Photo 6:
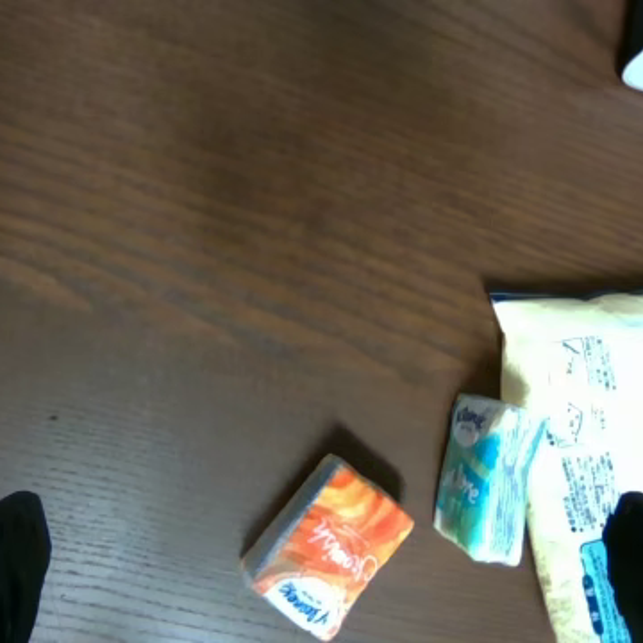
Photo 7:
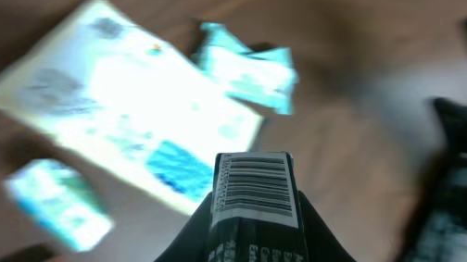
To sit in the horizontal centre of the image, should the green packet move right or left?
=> right
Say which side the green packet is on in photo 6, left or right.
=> right
